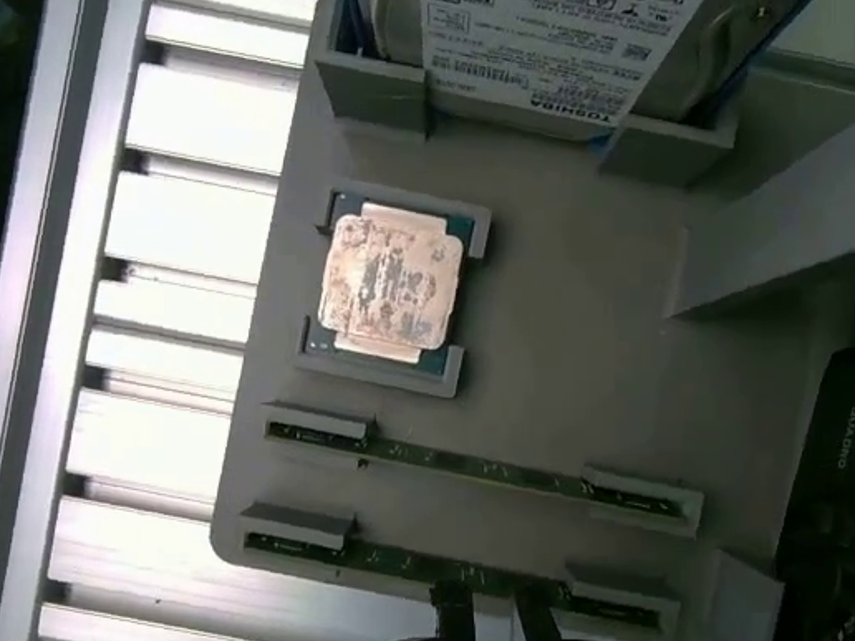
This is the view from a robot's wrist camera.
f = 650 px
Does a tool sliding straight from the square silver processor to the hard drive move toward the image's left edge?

no

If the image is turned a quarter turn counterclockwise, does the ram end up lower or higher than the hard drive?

lower

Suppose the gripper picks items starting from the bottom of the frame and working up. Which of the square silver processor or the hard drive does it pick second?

the hard drive

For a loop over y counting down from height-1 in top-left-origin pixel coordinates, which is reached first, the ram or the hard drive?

the ram

